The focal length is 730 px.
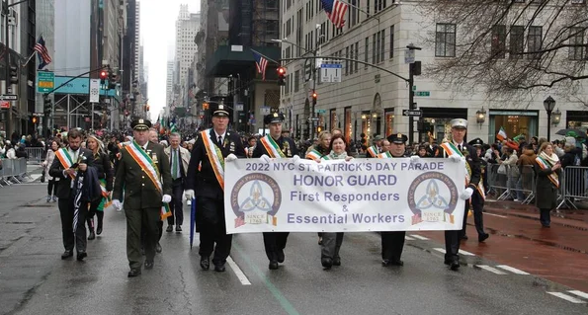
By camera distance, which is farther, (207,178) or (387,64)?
(387,64)

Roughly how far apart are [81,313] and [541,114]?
40600mm

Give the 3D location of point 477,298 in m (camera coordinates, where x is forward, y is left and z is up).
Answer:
(8.17, -2.06, -1.58)

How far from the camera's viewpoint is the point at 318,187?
32.8ft

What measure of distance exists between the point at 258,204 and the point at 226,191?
0.48 meters

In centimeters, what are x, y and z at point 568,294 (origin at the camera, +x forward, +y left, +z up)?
(859, -323, -161)

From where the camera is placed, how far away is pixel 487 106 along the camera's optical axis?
43664mm

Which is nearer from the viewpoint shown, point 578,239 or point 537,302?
point 537,302

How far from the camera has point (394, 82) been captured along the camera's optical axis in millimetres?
43598

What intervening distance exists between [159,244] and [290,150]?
2.98 metres

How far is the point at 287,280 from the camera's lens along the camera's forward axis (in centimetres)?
905

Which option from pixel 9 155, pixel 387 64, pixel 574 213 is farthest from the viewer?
pixel 387 64

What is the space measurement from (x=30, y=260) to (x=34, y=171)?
27.9 m

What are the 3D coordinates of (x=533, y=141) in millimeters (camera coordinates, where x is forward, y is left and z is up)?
(23677, -7748, 512)

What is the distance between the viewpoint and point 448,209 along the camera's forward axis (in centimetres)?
1013

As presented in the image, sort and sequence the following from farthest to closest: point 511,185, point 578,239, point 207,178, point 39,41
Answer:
point 39,41, point 511,185, point 578,239, point 207,178

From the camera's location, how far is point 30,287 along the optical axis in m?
8.60

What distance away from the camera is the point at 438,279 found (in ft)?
30.4

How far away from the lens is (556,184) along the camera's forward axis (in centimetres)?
1613

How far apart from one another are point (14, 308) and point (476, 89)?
3760 centimetres

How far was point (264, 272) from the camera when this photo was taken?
31.7 feet

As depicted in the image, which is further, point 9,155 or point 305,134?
point 305,134

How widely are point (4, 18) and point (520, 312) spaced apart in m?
54.9
